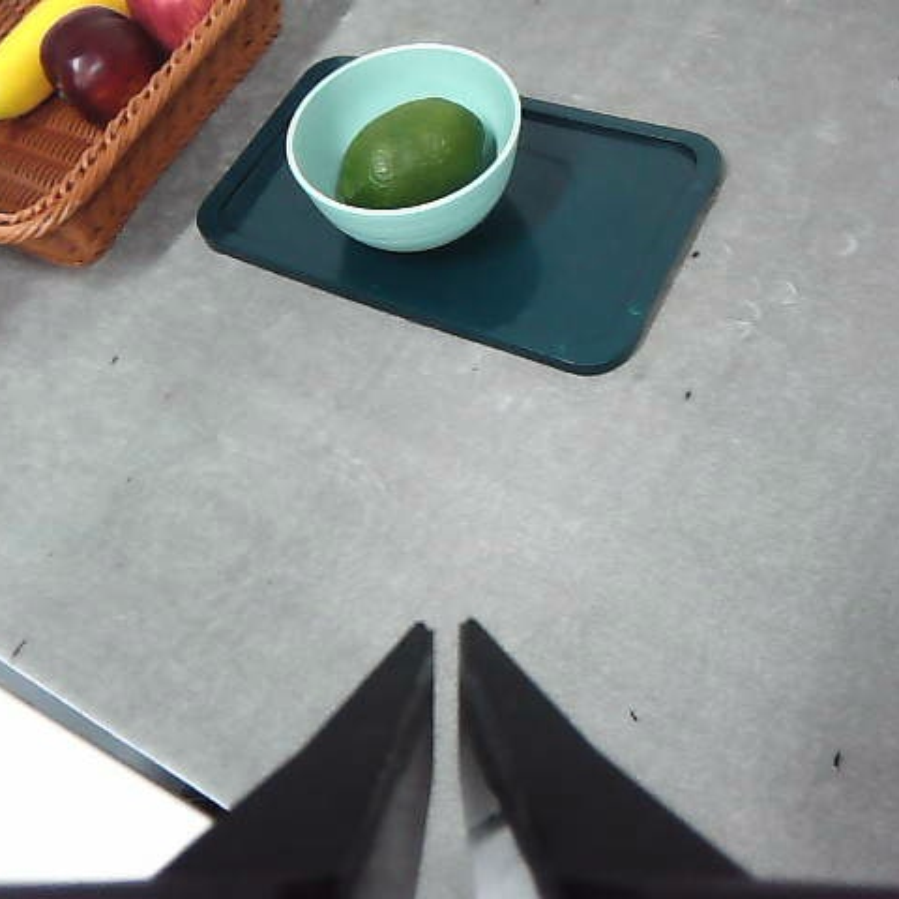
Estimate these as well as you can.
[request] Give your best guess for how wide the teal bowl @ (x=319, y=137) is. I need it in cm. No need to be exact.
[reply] Somewhere near 12 cm.
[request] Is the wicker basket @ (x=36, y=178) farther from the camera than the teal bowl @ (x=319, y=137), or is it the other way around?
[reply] My answer is the wicker basket.
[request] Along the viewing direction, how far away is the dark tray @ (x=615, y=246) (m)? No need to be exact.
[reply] Its depth is about 0.44 m.
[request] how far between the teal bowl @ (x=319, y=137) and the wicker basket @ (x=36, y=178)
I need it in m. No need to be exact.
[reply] My estimate is 0.20 m.
